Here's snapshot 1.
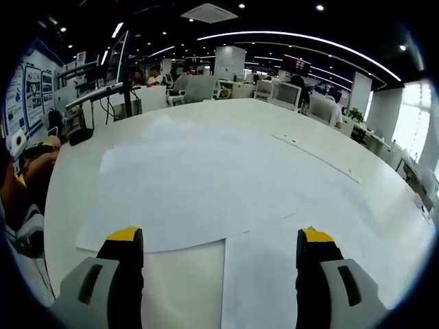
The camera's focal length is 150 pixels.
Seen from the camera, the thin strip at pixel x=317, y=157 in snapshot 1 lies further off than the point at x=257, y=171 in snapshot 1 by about three inches.
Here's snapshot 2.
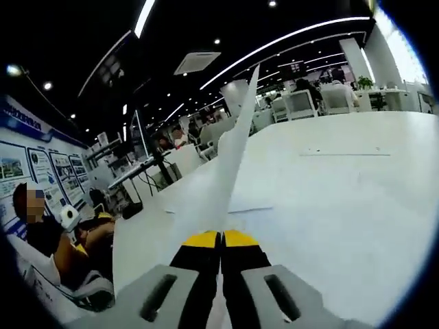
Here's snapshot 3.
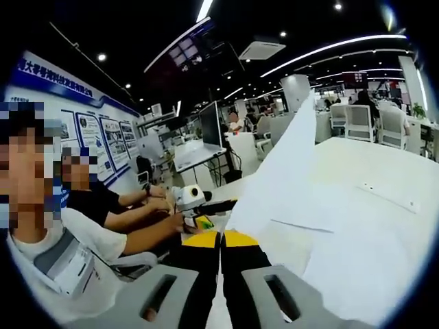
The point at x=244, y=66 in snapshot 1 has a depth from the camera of one hundred ninety-five inches.
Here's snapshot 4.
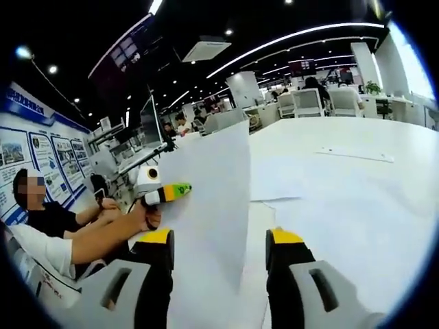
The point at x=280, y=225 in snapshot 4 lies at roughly eight inches from the camera.
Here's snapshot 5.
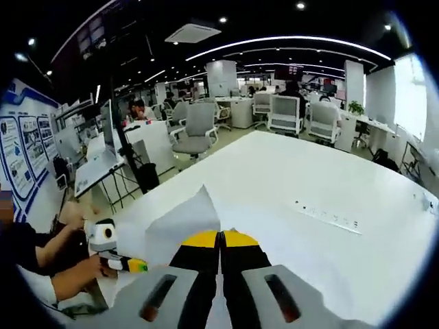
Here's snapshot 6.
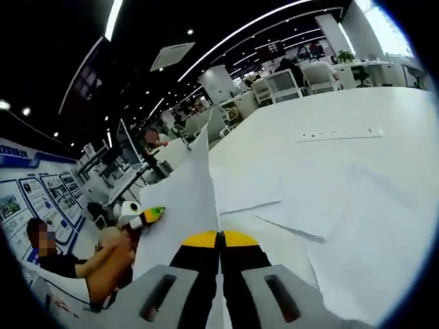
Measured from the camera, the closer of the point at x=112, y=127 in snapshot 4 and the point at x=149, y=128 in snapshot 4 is the point at x=149, y=128 in snapshot 4.
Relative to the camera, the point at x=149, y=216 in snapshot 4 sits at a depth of twelve inches.
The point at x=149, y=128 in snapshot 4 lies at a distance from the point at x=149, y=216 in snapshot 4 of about twenty-two inches.
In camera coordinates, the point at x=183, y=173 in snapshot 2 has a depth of eighty-two inches.
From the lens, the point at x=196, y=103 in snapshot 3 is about one hundred eighty-six inches away.
